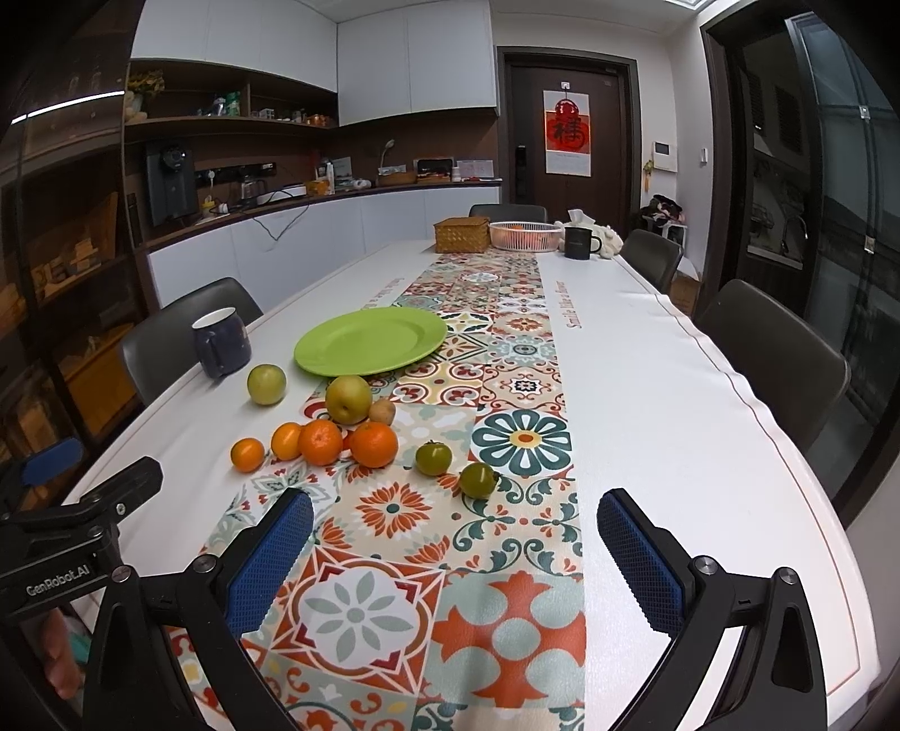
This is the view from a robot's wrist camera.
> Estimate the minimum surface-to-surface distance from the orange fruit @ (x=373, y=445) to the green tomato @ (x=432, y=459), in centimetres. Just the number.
2
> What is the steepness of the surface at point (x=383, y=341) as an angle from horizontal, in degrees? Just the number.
1
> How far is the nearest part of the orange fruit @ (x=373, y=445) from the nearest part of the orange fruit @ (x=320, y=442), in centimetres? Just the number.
1
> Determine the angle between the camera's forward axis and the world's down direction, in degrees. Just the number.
61
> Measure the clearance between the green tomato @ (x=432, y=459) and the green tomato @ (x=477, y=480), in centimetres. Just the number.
2
